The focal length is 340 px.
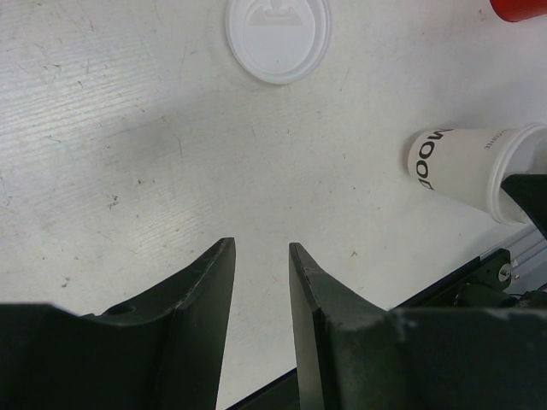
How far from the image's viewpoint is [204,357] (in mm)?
89

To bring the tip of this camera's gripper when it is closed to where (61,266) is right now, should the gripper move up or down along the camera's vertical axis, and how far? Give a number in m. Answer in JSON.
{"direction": "down", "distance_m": 0.030}

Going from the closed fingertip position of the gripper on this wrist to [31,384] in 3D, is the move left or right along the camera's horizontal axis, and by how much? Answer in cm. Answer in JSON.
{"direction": "left", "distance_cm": 1.8}

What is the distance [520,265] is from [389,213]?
30.7cm

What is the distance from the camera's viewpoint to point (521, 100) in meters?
0.44

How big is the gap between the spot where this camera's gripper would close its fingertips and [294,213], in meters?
0.20

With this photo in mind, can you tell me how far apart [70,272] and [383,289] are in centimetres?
34.9

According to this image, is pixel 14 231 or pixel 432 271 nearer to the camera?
pixel 14 231

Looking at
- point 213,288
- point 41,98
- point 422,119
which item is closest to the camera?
point 213,288

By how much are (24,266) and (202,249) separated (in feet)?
0.47

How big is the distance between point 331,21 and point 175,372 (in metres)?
0.34

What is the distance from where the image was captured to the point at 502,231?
497mm

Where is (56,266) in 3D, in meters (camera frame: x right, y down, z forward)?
(-0.177, 0.048, 0.273)

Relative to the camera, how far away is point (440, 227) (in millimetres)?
442

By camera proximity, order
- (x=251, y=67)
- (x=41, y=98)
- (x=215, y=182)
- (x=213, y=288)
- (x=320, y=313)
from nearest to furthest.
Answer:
(x=320, y=313) < (x=213, y=288) < (x=41, y=98) < (x=251, y=67) < (x=215, y=182)

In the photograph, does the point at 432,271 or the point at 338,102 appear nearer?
the point at 338,102

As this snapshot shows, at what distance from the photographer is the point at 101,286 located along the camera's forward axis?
29.1 cm

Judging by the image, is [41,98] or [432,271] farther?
[432,271]

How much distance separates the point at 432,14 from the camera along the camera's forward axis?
358mm

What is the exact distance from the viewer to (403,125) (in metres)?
0.38

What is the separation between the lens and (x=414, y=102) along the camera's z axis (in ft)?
1.23

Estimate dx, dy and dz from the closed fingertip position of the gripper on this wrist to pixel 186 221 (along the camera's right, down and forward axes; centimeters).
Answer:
(-7.3, -0.5, 15.8)

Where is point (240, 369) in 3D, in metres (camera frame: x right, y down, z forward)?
(-0.035, 0.178, 0.371)

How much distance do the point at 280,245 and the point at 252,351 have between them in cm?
12.5

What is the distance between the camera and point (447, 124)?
404 mm

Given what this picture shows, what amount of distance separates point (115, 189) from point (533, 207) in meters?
0.33

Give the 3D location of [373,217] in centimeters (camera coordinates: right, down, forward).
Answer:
(11.8, 1.0, 39.3)
